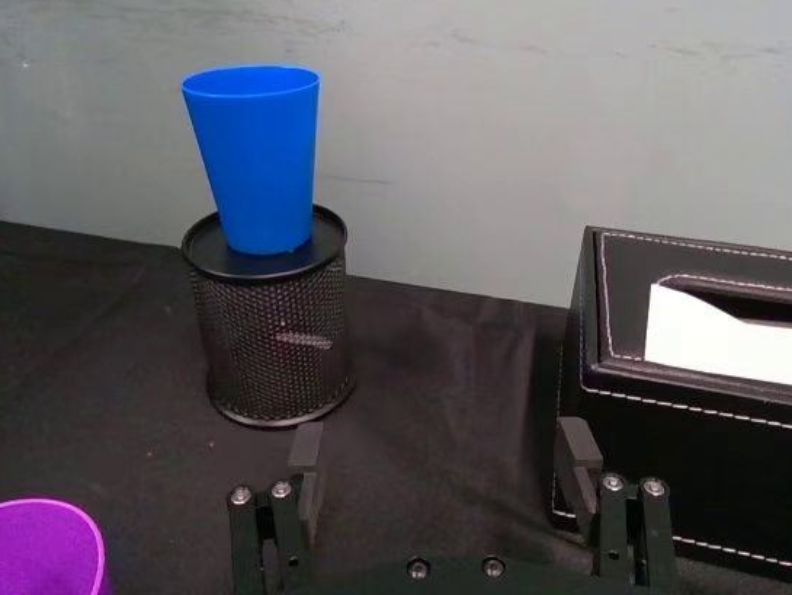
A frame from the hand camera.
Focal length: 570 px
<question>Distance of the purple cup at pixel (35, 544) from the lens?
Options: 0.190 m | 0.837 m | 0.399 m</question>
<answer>0.190 m</answer>
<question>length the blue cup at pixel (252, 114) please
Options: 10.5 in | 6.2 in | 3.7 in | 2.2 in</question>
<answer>3.7 in</answer>
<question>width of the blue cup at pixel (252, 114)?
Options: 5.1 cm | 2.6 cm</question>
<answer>5.1 cm</answer>
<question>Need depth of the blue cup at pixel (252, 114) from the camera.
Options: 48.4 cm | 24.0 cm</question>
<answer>24.0 cm</answer>
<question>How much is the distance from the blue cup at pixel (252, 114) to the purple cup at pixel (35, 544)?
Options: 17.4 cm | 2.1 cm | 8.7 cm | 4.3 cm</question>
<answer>17.4 cm</answer>
